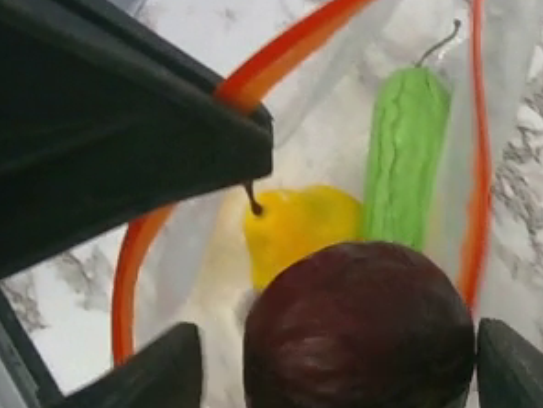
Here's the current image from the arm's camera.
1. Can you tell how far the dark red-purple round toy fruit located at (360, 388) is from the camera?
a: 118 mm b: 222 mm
a
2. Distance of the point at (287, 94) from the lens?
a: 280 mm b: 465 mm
b
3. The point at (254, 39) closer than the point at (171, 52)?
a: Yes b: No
b
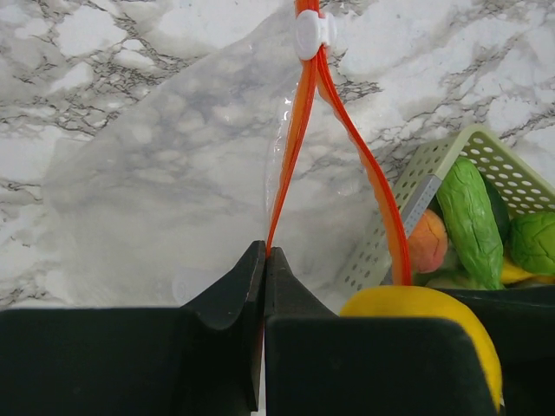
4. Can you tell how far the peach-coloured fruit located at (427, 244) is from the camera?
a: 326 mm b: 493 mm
a
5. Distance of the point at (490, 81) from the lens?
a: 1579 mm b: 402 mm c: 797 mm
b
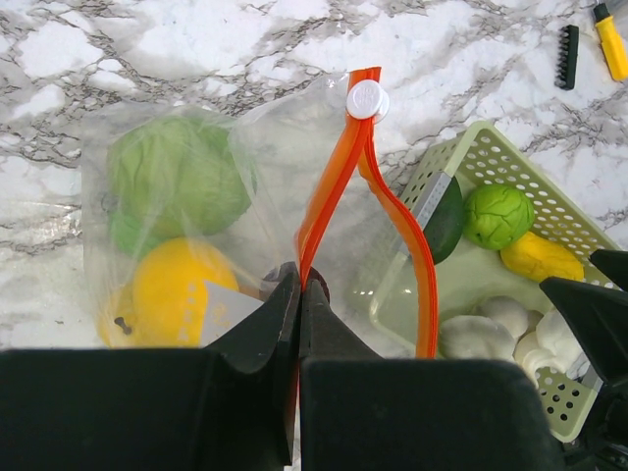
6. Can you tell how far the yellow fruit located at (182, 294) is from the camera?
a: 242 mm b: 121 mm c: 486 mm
a
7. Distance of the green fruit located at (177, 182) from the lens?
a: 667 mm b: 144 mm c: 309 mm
c
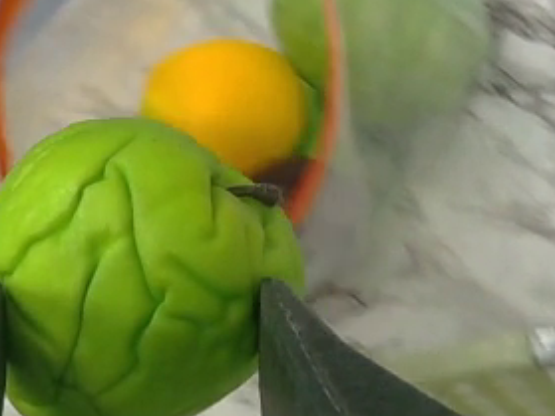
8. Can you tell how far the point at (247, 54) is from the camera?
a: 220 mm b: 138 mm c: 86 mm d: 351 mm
d
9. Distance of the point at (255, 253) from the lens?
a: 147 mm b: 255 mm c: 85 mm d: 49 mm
a
